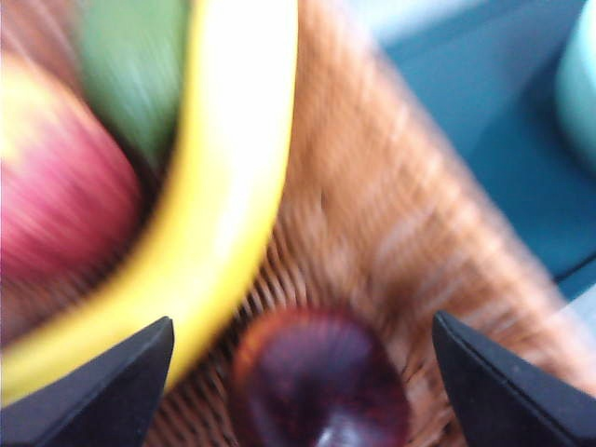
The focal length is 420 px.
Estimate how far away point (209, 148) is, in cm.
15.4
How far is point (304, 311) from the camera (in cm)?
14.8
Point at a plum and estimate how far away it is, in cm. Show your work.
Position in the image: (321, 382)
Edge pixels: (232, 376), (399, 376)
Size in pixels = 399 - 232 = 167 px
Actual size ≈ 5.4 cm
Depth = focal length · actual size / size in pixels = 420 · 5.4 / 167 = 13.6 cm
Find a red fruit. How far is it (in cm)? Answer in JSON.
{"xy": [60, 196], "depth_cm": 14.3}
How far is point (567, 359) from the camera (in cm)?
13.2
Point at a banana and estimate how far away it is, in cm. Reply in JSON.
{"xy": [220, 186], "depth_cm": 15.2}
